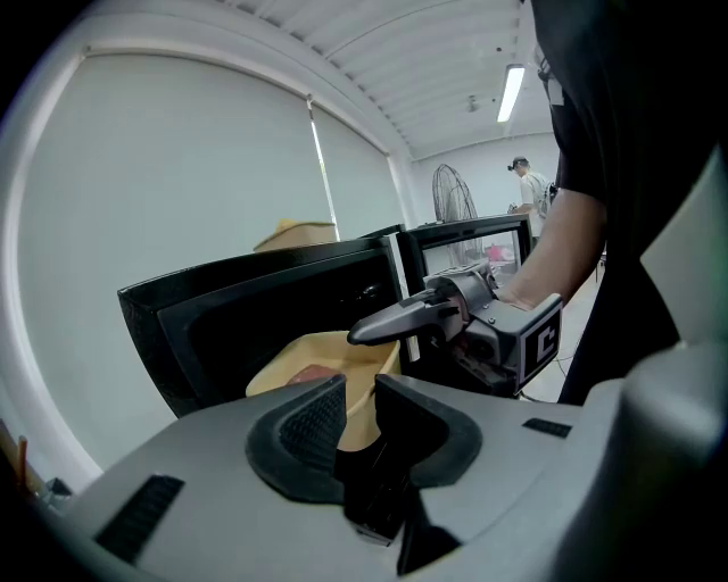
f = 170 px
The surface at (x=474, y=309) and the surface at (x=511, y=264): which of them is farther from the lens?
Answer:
surface at (x=511, y=264)
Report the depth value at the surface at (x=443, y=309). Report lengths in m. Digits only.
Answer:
0.159
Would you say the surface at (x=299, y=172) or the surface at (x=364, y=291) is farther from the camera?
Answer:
surface at (x=299, y=172)
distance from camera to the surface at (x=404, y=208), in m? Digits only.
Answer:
2.489
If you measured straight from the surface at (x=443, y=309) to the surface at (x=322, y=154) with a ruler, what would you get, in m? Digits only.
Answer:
1.537
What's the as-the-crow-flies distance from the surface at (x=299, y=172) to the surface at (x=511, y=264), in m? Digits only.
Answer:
1.229
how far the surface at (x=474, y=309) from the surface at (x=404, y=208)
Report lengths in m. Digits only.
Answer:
2.756
